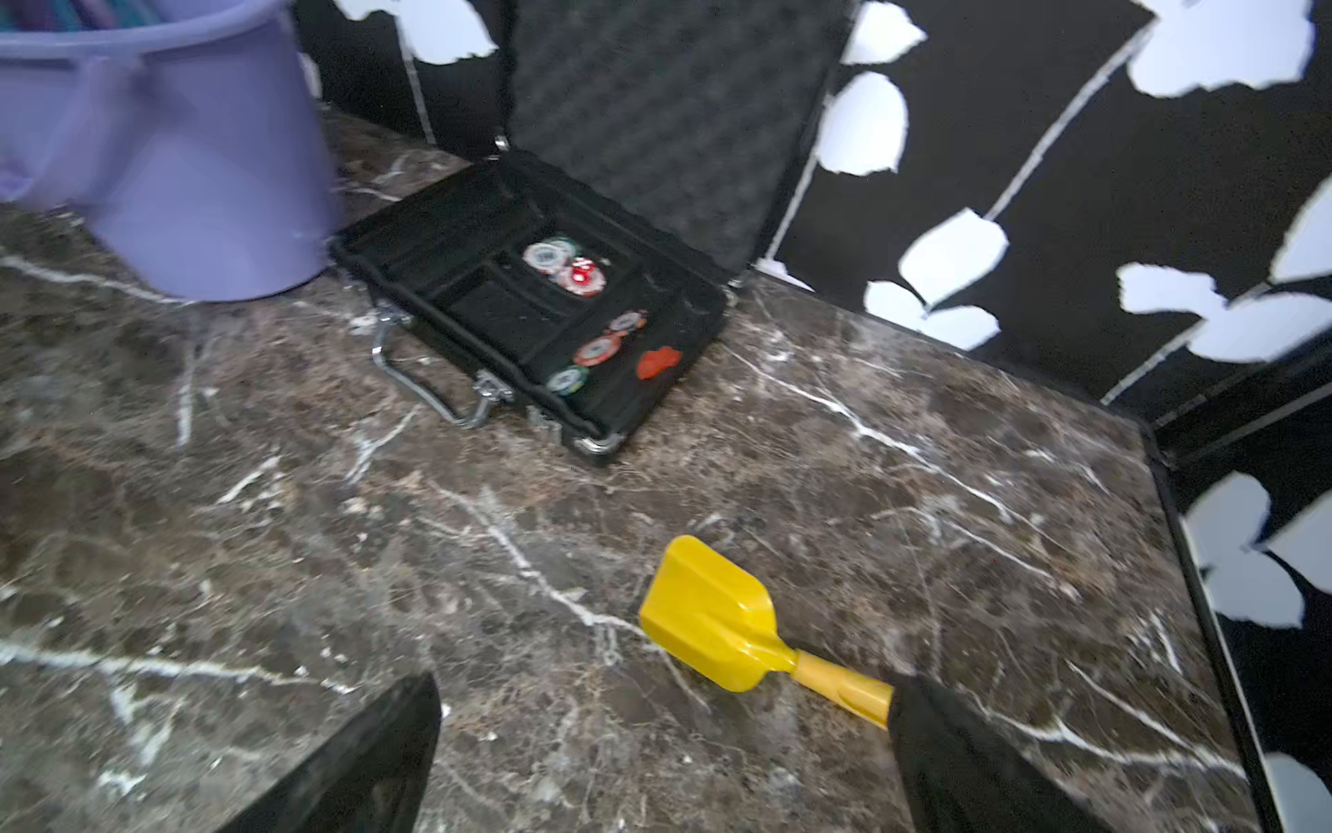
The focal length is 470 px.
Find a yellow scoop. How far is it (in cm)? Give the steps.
Position in the image: (710, 613)
Edge pixels: (654, 576), (861, 717)
Size in the image = sqrt((861 - 654)^2 + (717 - 576)^2) = 250 px
Real size: about 14.7 cm
Distance = focal length * real size / size in the image = 470 * 14.7 / 250 = 27.6 cm
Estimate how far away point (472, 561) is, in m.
0.305
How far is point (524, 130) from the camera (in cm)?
47.6
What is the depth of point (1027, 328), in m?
0.494
